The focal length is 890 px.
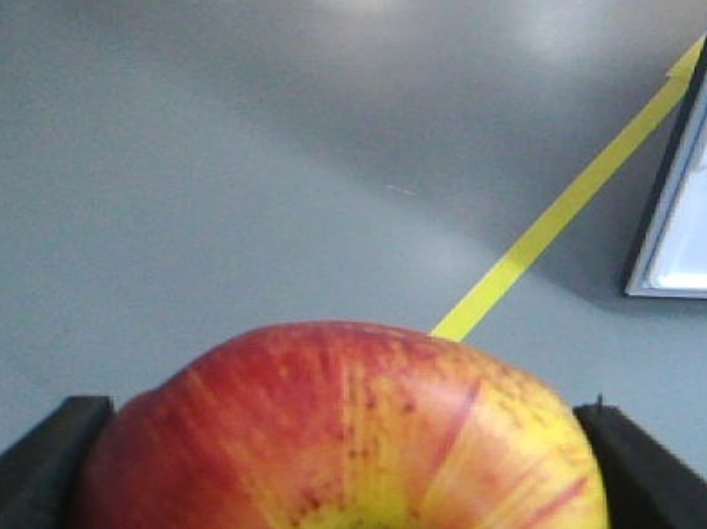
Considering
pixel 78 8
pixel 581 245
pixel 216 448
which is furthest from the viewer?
pixel 78 8

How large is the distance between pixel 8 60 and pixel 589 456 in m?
2.383

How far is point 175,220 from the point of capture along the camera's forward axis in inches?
72.42

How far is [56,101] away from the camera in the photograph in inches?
83.61

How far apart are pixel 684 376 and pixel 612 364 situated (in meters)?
0.123

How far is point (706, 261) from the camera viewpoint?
5.166 feet

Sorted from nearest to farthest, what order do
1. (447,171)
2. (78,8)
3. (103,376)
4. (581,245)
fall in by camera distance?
(103,376) → (581,245) → (447,171) → (78,8)

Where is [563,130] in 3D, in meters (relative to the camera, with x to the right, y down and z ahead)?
(0.491, -0.314, 2.077)

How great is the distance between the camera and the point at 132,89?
85.21 inches

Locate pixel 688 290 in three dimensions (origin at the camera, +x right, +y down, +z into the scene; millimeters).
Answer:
(600, 47, 1608)

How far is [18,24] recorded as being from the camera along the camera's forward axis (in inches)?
92.85

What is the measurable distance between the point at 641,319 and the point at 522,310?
0.718ft

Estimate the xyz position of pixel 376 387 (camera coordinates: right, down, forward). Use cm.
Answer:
(0.2, 1.3, 9.6)

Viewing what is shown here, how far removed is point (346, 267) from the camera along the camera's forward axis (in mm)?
1753

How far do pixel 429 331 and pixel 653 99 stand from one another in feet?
3.130

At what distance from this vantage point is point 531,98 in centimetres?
216.8

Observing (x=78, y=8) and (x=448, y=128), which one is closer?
(x=448, y=128)

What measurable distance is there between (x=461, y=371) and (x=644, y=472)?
0.023 m

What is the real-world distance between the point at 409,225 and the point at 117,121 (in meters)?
0.751

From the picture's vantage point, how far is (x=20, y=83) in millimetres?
2174

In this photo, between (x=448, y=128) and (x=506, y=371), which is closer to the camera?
(x=506, y=371)

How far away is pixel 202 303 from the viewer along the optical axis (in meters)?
1.679

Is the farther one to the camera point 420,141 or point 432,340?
point 420,141
